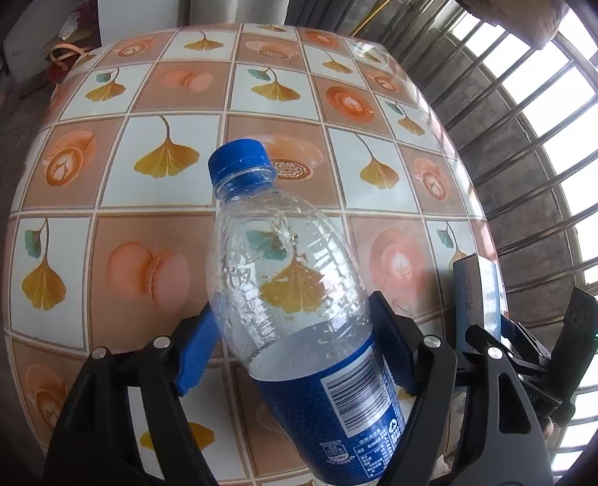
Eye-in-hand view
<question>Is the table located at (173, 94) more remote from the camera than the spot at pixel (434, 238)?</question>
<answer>no</answer>
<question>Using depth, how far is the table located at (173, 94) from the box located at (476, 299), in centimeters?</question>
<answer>It comes to 34.6 centimeters.</answer>
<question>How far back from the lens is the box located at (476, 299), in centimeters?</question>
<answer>17.0 centimeters, roughly.</answer>
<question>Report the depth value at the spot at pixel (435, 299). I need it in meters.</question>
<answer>Roughly 0.194 meters.</answer>
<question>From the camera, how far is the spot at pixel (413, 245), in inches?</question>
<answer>Its depth is about 8.0 inches.</answer>
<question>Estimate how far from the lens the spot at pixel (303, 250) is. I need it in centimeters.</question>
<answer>I'd say 8.3 centimeters.</answer>
